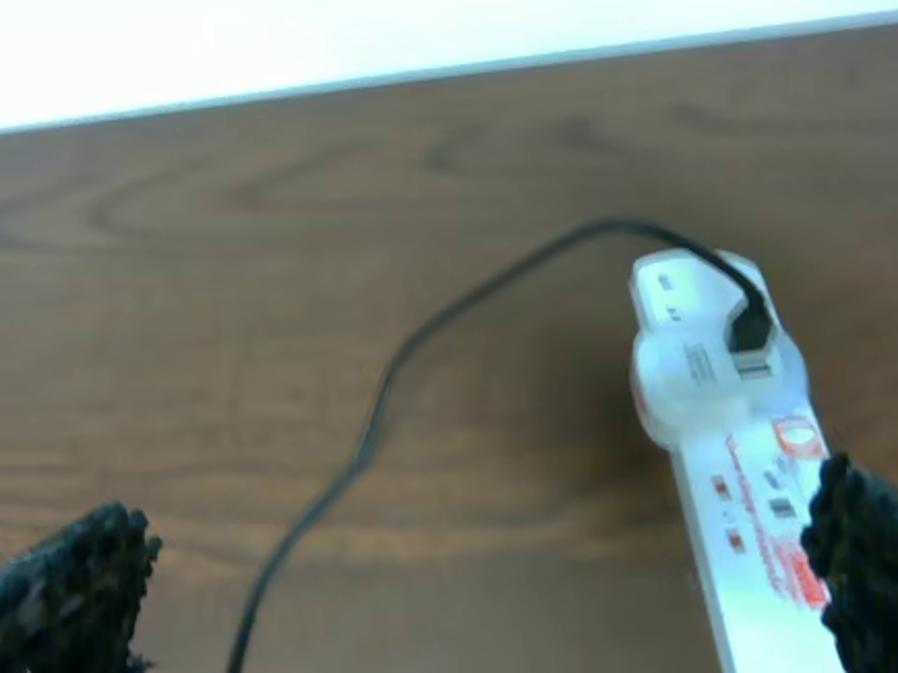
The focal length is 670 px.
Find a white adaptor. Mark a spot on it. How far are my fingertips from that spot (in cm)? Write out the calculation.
Where the fingertips would meet: pixel (449, 544), depth ≈ 9.5 cm
White adaptor: pixel (727, 413), depth ≈ 27.4 cm
Ahead = object depth - fingertip depth = 27.4 - 9.5 = 17.9 cm
Right of the fingertips ≈ 11.3 cm
Down from the fingertips ≈ 1.3 cm
Total distance = √(ahead² + right² + down²) = √(17.9² + 11.3² + 1.3²) = 21.2 cm
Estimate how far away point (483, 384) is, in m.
0.357
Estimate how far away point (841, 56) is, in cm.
46.5
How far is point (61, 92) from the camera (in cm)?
51.0
